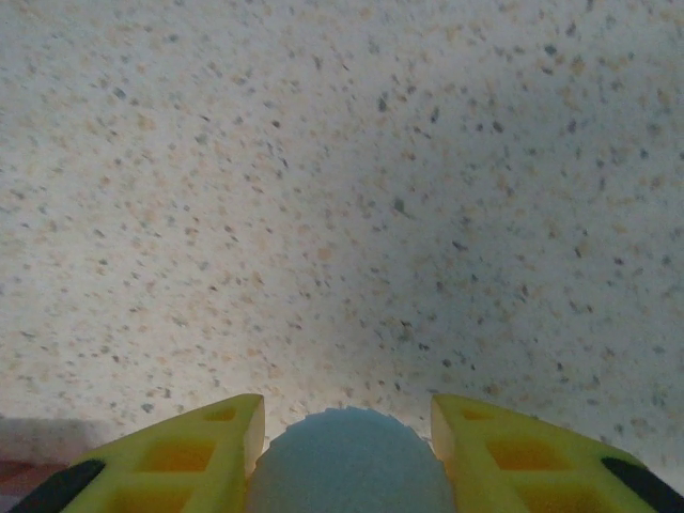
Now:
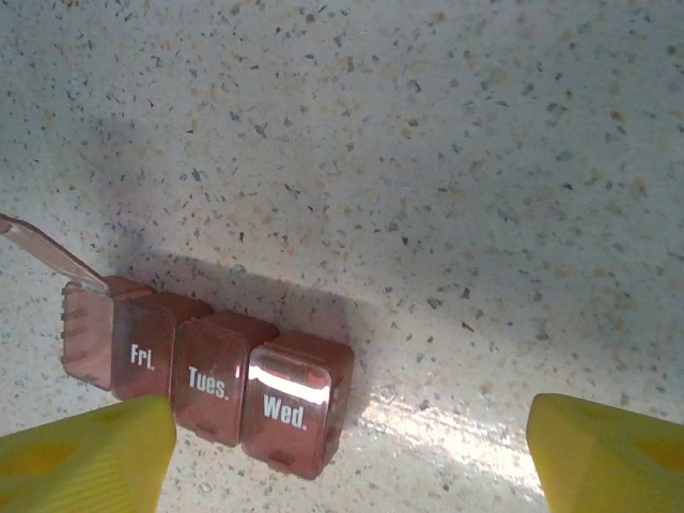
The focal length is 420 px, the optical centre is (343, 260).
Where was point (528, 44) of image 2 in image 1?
[163, 189]
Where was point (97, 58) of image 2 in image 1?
out of view
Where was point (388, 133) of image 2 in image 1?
[88, 273]
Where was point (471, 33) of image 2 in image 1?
[127, 188]
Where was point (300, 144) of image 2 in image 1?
[29, 296]
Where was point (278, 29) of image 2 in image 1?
[0, 208]
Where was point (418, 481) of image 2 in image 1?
out of view
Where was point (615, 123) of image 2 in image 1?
[229, 234]
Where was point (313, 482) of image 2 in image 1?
out of view
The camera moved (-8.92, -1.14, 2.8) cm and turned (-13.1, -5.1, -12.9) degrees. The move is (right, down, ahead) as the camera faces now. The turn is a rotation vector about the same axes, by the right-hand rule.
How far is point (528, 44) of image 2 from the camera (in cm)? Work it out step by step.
Same point in image 1: (163, 189)
Lens distortion: small
Corrected for the turn = (163, 189) rotated by (13.1, 5.1, 12.9) degrees = (226, 52)
Parallax in x = 226 - 528 = -302 px
Pixels from centre = 226 - 343 = -117 px
Depth = (focal length · move right - pixels from centre · move ahead) / parallax = (420 · (-8.92) - (-117) · 2.8) / (-302) = (-3746.4 - (-327.6)) / (-302) = -3418.8 / (-302) = 11.3 cm
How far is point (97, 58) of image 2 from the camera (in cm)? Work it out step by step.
Same point in image 1: out of view, so can't triangulate
Estimated depth ≈ 16.6 cm
